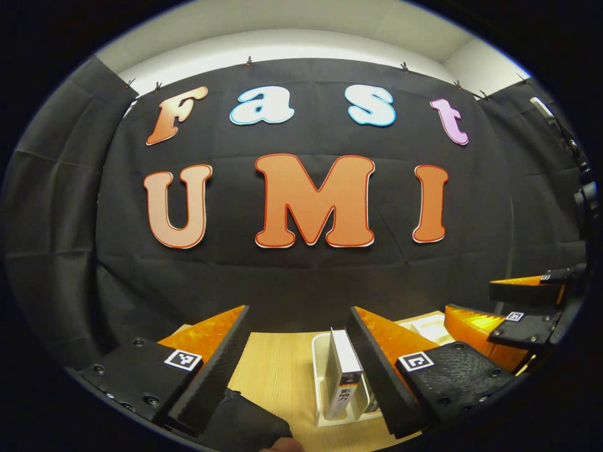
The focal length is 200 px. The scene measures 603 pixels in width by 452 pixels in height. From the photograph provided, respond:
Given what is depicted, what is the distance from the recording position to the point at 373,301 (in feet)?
2.108

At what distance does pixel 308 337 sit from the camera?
0.617m

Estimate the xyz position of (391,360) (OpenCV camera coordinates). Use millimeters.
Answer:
(43, 72, 68)

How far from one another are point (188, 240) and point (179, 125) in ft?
1.589

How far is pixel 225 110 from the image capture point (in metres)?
0.547

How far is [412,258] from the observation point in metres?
0.612

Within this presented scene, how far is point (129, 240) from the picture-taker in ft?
1.920

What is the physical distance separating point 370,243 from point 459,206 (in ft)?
1.351

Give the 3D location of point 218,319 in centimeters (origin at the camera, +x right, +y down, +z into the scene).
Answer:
(-5.5, 7.1, 11.3)

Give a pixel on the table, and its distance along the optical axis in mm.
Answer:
(279, 376), 401 mm

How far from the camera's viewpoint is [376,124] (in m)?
0.548

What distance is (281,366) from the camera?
0.447m

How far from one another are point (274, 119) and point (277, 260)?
501 mm

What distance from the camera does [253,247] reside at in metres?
0.591

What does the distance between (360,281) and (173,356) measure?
2.111ft

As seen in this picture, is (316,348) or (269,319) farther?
(269,319)

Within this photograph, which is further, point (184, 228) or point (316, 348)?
point (184, 228)

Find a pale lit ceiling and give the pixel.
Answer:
[299,26]
